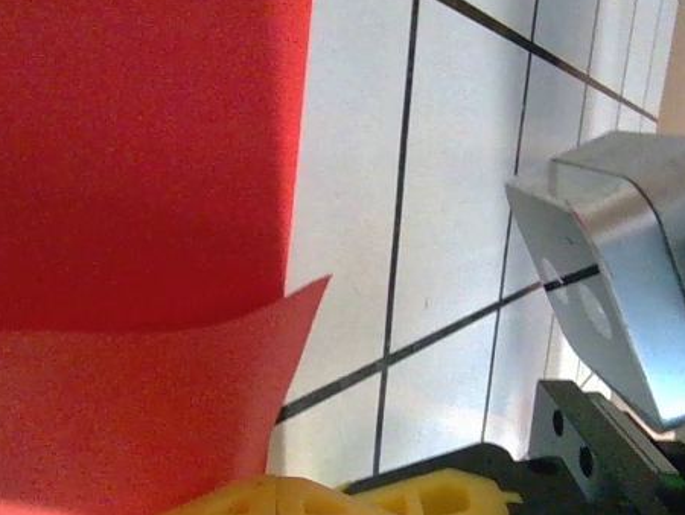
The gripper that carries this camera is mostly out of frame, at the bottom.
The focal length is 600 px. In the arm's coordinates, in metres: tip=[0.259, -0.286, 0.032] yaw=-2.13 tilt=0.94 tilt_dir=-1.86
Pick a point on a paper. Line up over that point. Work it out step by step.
Paper: at (34, 118)
Spot straight below the gripper: (188, 472)
Error right in the picture ≈ -0.021 m
Error up in the picture ≈ 0.059 m
Picture right, in the arm's axes = (cos(yaw), sin(yaw)) = (cos(-2.13), sin(-2.13)) = (-0.531, -0.848)
Picture up, in the arm's axes = (-sin(yaw), cos(yaw)) = (0.848, -0.531)
Move = error right * picture right + error up * picture up = -0.021 * (-0.531, -0.848) + 0.059 * (0.848, -0.531) = (0.061, -0.014) m
Target = tip + move = (0.259, -0.286) + (0.061, -0.014) = (0.320, -0.300) m
Distance to move = sqrt(0.061^2 + (-0.014)^2) = 0.063 m
Already lined up (within 0.02 m)? 0.063 >= 0.02, so no
